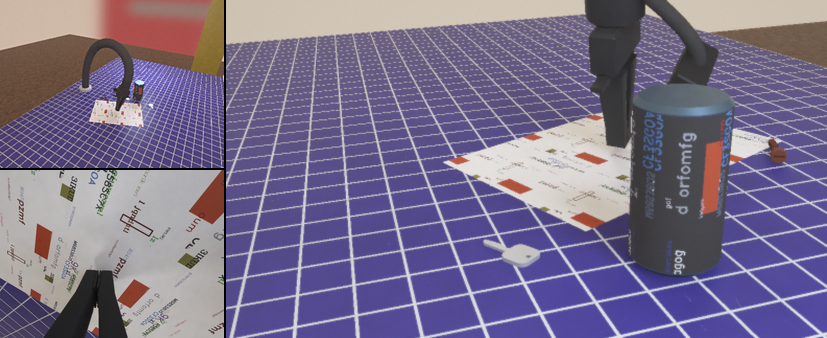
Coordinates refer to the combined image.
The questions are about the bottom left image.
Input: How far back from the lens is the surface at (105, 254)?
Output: 10.7 cm.
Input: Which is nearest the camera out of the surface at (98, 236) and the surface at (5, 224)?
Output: The surface at (98, 236).
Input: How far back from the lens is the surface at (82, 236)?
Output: 10.6 cm.
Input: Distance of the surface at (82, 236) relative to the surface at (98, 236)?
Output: 1.5 cm.
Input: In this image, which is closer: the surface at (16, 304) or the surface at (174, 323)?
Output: The surface at (174, 323).
